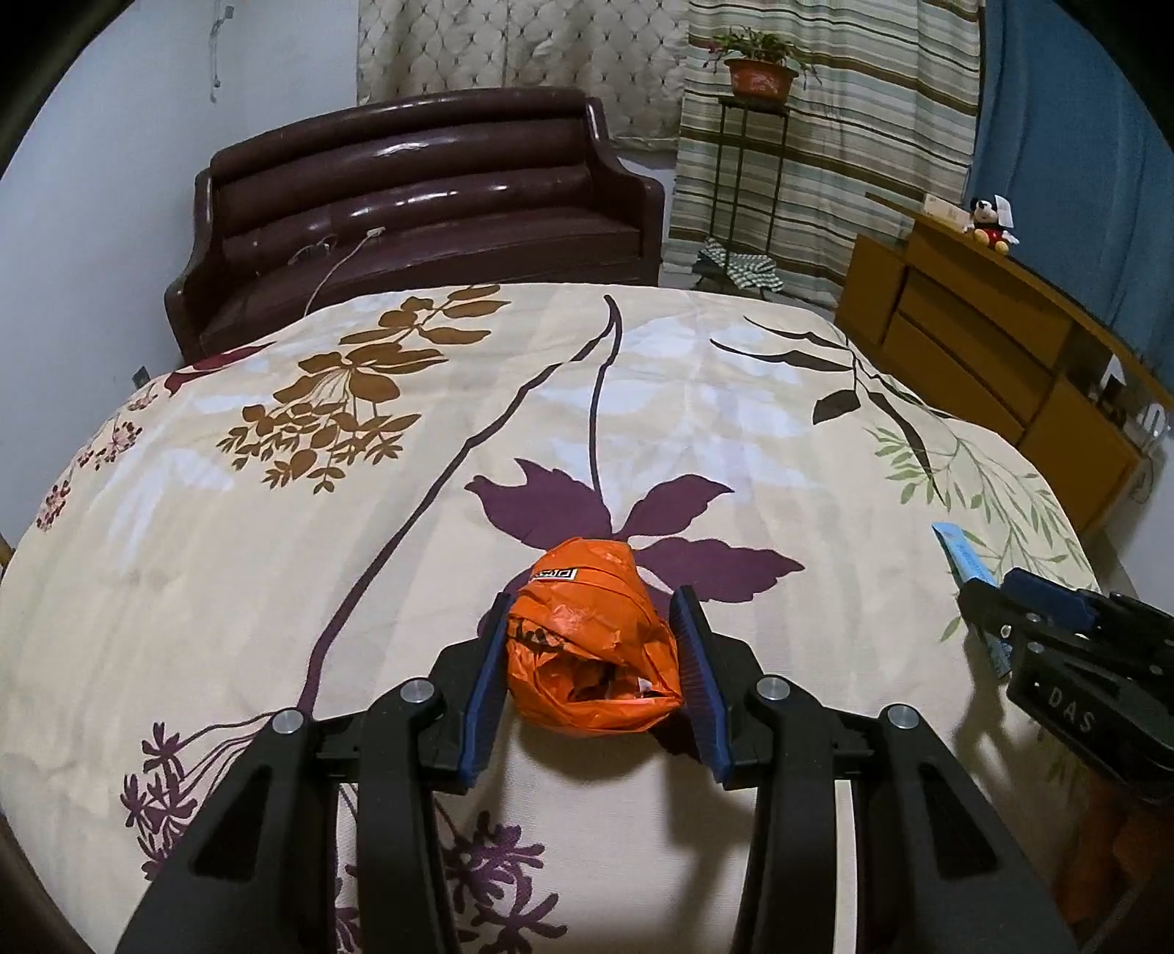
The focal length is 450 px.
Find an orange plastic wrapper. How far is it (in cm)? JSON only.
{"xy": [588, 647], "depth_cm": 9.5}
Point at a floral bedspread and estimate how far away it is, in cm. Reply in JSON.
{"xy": [312, 508], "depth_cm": 17.2}
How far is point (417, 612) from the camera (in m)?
0.141
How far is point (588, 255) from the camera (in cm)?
150.8
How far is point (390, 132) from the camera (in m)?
1.307
